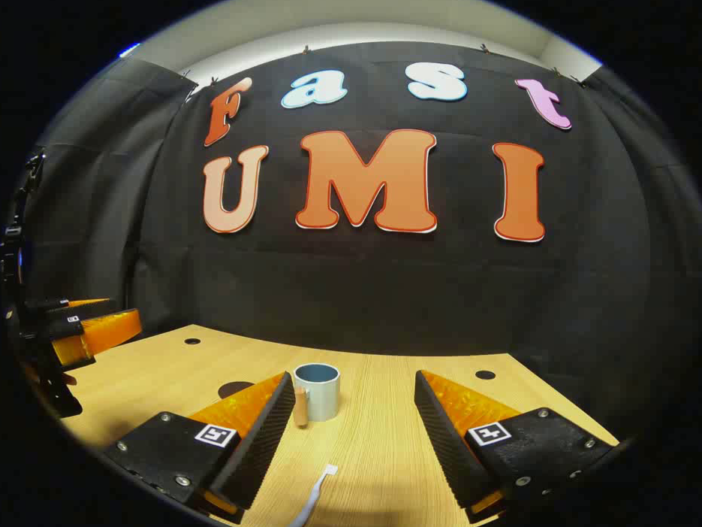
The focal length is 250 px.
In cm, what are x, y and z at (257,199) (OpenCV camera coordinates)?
(-26.9, -21.0, 63.4)

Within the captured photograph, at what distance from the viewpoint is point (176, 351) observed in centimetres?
47.8

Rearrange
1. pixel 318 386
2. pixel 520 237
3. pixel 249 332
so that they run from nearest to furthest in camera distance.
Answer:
pixel 318 386 < pixel 520 237 < pixel 249 332

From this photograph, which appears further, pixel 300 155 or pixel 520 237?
pixel 300 155

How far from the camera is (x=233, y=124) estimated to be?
0.638 metres

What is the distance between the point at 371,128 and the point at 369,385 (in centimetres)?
69.6

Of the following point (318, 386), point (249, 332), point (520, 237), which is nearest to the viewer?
point (318, 386)

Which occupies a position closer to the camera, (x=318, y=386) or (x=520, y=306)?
(x=318, y=386)

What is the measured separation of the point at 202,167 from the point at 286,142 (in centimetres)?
37.1

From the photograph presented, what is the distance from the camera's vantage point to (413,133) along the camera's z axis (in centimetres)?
51.8

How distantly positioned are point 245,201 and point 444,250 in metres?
0.571

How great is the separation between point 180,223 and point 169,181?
0.210 metres

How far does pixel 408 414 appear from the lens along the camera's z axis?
324 millimetres

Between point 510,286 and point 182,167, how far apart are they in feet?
3.892

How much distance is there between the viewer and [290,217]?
0.617 m

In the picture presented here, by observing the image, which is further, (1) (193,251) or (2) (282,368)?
(1) (193,251)

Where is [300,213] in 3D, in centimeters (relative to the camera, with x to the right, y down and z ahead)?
(-13.1, -15.0, 60.7)

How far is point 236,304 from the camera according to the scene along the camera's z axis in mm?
689

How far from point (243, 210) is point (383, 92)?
1.886ft

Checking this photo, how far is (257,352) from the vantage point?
0.566m

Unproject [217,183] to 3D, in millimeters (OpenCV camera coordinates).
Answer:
(-437, -300, 662)

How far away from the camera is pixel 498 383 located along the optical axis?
15.26 inches

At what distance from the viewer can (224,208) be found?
0.672 meters
